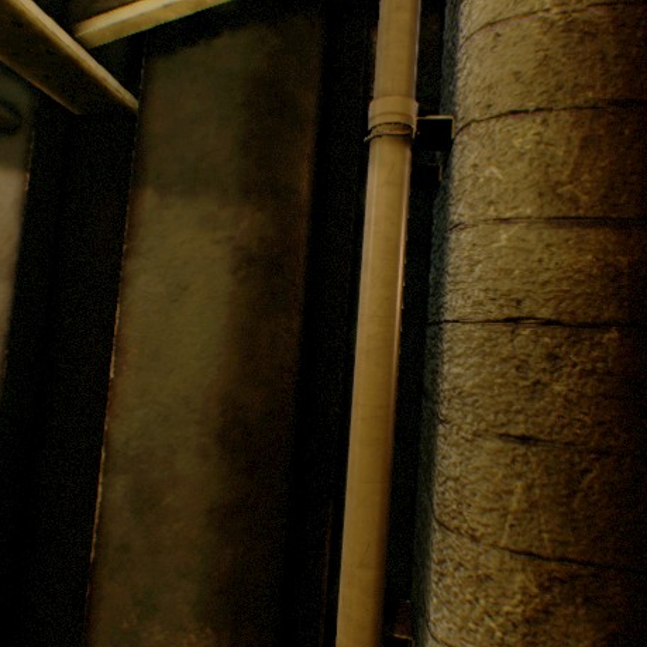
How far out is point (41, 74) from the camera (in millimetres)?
3324

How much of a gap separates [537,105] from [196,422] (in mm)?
2868

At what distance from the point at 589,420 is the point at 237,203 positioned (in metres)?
2.67

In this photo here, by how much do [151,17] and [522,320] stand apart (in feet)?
10.3

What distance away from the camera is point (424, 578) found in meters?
2.07

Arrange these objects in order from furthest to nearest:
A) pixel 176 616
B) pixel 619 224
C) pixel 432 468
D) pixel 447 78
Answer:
pixel 176 616 > pixel 447 78 > pixel 432 468 > pixel 619 224

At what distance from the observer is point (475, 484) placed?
5.59ft

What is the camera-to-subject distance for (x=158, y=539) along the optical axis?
11.0 ft

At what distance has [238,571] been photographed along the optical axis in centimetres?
328

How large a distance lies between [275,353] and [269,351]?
4 centimetres

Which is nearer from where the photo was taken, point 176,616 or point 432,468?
point 432,468

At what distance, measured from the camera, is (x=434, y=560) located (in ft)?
6.03

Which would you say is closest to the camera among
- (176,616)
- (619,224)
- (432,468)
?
(619,224)

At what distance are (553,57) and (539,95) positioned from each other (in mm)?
150

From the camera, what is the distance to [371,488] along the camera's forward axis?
79.6 inches

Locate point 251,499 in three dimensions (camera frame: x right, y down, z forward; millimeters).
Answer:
(-522, 1264, 3305)

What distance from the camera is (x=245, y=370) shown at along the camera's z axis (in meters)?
3.31

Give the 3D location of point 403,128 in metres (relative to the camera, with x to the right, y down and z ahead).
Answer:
(0.37, -0.91, 2.07)

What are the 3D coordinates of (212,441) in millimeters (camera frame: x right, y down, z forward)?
(-817, 859, 3325)

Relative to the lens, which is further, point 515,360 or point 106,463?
point 106,463

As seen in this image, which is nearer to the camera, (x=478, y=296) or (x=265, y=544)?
(x=478, y=296)

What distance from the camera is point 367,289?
2.07 meters

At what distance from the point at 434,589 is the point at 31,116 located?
4386 mm
